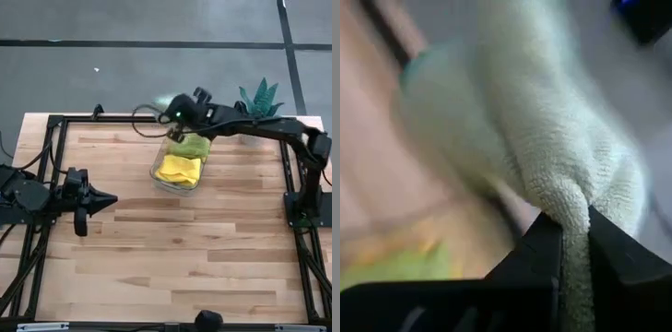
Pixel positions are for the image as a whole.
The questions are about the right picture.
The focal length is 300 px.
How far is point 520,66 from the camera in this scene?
0.12 m

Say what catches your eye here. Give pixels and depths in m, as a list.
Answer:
- pale mint towel (566,195): 0.089 m

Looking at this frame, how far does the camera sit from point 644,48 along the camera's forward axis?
247.9cm

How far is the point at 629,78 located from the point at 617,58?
185 millimetres

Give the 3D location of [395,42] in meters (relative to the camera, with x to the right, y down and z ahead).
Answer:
(-0.129, -0.146, 0.372)

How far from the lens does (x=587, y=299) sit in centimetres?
7.6

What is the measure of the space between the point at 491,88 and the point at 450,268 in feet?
0.73

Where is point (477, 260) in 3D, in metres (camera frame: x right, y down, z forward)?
(-0.028, 0.097, 0.311)

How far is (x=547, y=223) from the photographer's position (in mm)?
86

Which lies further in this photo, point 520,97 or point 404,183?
point 404,183

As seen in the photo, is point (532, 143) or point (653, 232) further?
point (653, 232)

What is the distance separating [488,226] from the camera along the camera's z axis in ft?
1.08

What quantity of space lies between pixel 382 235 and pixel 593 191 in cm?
24.0

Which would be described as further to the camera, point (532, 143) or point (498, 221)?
point (498, 221)

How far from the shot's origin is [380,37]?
368 mm

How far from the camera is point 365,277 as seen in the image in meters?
0.27

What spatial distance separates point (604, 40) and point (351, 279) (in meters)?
2.44

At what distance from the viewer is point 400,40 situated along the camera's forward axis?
1.234ft
